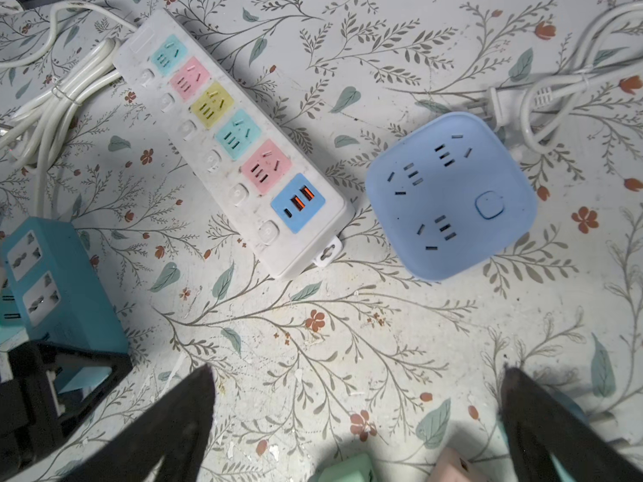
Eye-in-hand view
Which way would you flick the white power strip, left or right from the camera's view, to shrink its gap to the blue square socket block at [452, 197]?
Right.

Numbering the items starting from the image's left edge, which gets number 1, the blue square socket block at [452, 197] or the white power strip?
The white power strip.

